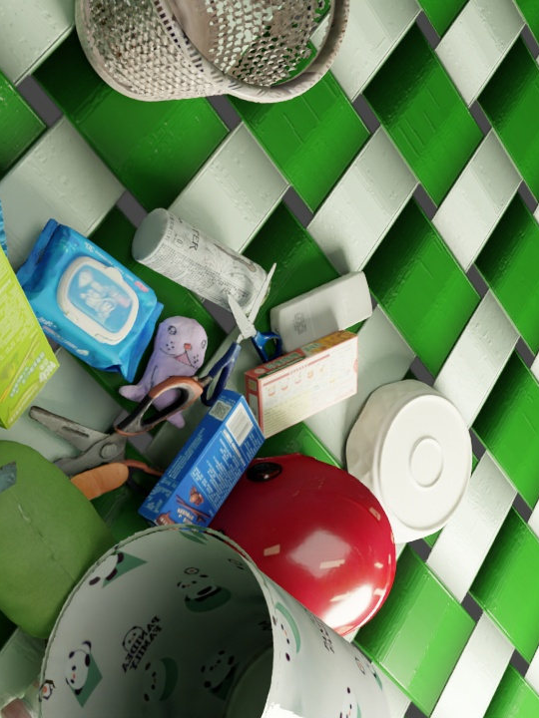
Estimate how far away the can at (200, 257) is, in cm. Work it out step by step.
Edges: (138, 226), (264, 299)
Actual size parallel to the image plane ≈ 14.9 cm
Apparent size = √((264 - 138)² + (299 - 226)²) = 146 px
Focal length ≈ 920 px
Depth = focal length × actual size / apparent size = 920 × 14.9 / 146 = 93.9 cm
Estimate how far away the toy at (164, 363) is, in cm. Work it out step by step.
Edges: (199, 324), (154, 405)
Actual size parallel to the image plane ≈ 9.5 cm
Apparent size = √((199 - 154)² + (405 - 324)²) = 93 px
Depth = focal length × actual size / apparent size = 920 × 9.5 / 93 = 94.0 cm
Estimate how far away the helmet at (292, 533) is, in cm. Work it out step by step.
Edges: (243, 472), (390, 590)
Actual size parallel to the image plane ≈ 20.0 cm
Apparent size = √((390 - 243)² + (590 - 472)²) = 189 px
Depth = focal length × actual size / apparent size = 920 × 20.0 / 189 = 97.4 cm
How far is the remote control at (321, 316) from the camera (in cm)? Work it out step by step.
Edges: (273, 331), (369, 288)
Actual size parallel to the image plane ≈ 12.1 cm
Apparent size = √((369 - 273)² + (331 - 288)²) = 105 px
Depth = focal length × actual size / apparent size = 920 × 12.1 / 105 = 106.0 cm
